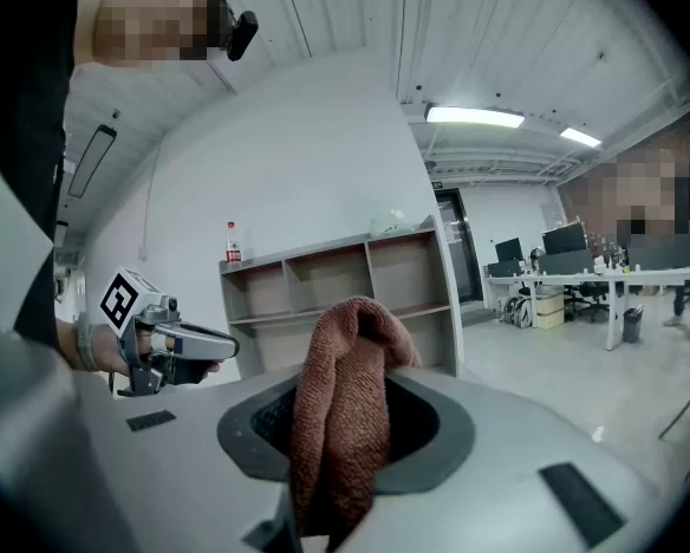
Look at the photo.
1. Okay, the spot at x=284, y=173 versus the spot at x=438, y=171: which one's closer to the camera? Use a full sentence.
Comparing how far the spot at x=284, y=173 and the spot at x=438, y=171 are from the camera, the nearer is the spot at x=284, y=173.
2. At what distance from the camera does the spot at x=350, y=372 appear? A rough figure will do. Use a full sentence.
The distance from the camera to the spot at x=350, y=372 is 8cm.
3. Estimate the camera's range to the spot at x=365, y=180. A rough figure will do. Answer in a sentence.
The distance from the camera to the spot at x=365, y=180 comes out to 75cm.
